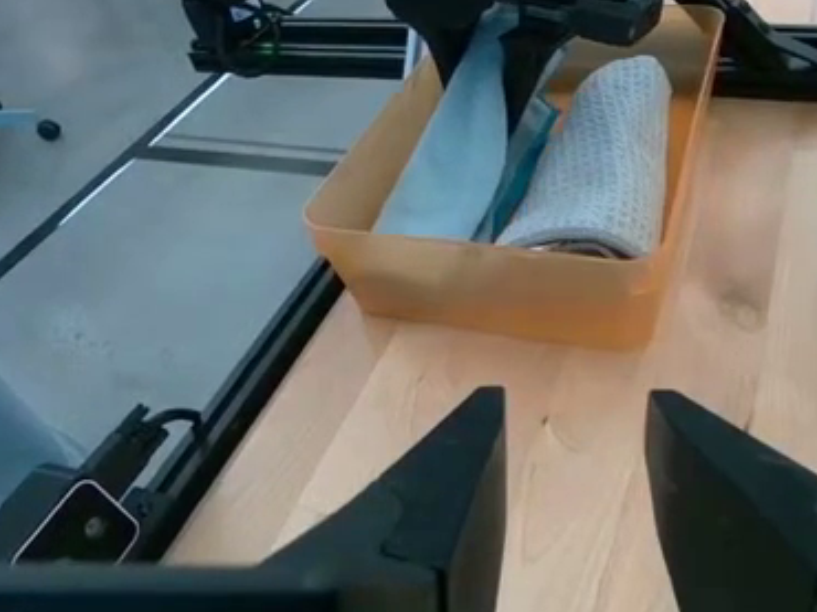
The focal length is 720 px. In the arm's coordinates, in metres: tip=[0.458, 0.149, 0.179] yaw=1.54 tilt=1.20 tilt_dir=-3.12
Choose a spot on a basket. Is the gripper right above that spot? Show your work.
Basket: pixel (533, 281)
Going straight down, the gripper lands: below the image
Gap right in the image: about -0.019 m
Gap up in the image: about 0.192 m
Image right, in the arm's axes = (cos(yaw), sin(yaw)) = (cos(1.54), sin(1.54)) = (0.031, 1.000)
Image up, in the arm's axes = (-sin(yaw), cos(yaw)) = (-1.000, 0.031)
Move = gap right * image right + gap up * image up = -0.019 * (0.031, 1.000) + 0.192 * (-1.000, 0.031) = (-0.193, -0.013) m
Target = tip + move = (0.458, 0.149) + (-0.193, -0.013) = (0.265, 0.136) m
Length of the move = sqrt((-0.193)^2 + (-0.013)^2) = 0.193 m
Lined up (within 0.02 m)? 0.193 >= 0.02, so no
